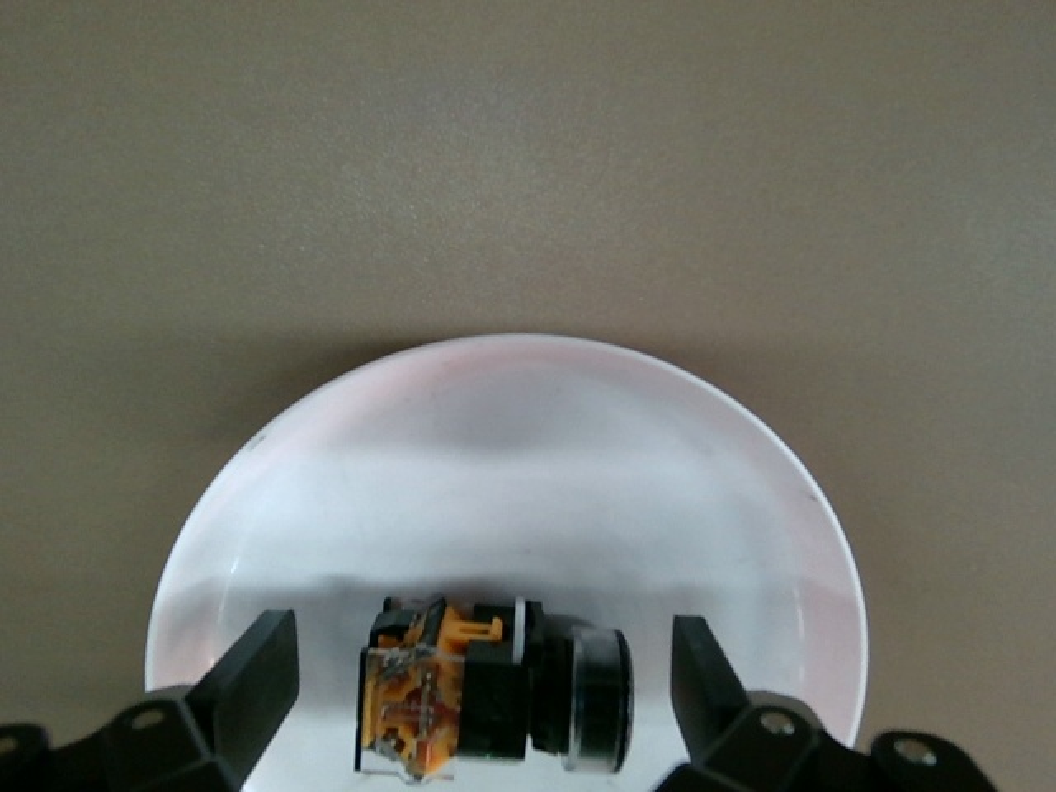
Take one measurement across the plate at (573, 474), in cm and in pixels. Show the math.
Actual size ≈ 16.8 cm
Edges: (167, 563), (853, 563)
Apparent size = 853 − 167 = 686 px
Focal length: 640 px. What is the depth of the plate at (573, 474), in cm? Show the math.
Depth = focal length × actual size ÷ apparent size = 640 × 16.8 ÷ 686 = 15.7 cm
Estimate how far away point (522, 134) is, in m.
0.16
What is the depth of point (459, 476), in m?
0.17
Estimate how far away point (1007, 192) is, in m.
0.17
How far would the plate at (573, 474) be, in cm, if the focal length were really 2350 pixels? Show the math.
Depth = focal length × actual size ÷ apparent size = 2350 × 16.8 ÷ 686 = 57.6 cm
